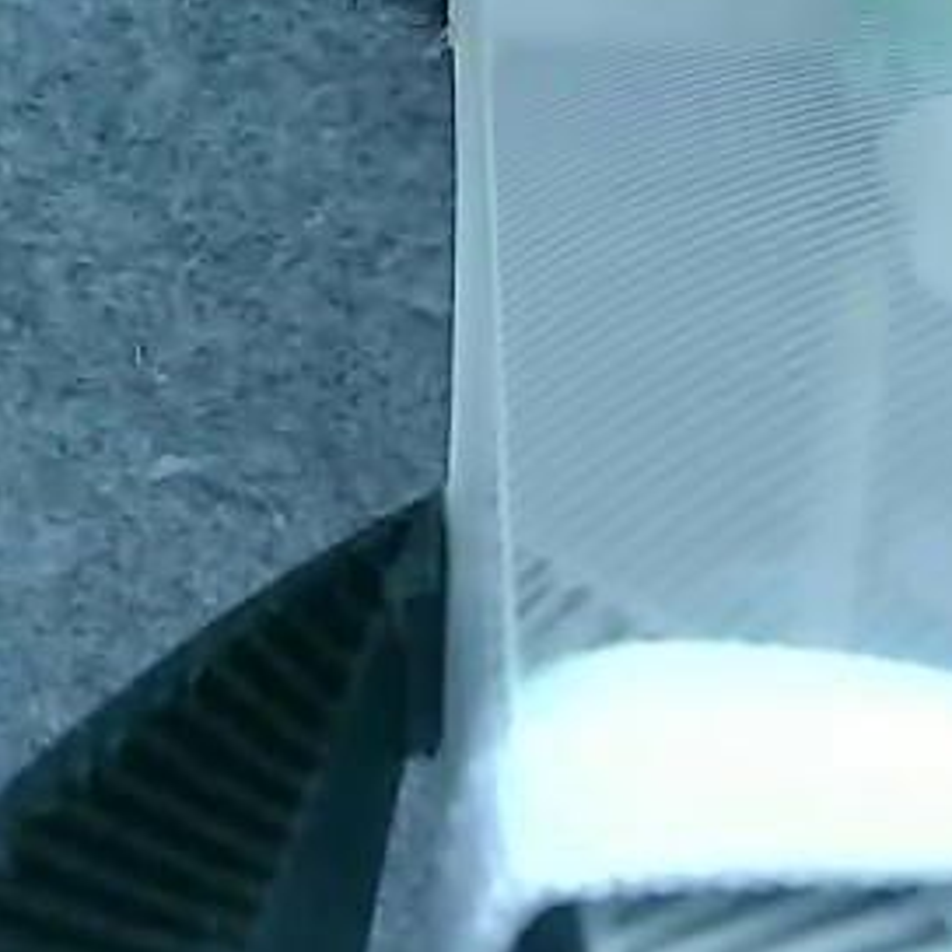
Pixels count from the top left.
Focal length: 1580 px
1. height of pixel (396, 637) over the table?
16.0 cm
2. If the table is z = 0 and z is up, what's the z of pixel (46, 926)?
19.6 cm
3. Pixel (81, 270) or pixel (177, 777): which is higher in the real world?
Pixel (177, 777)
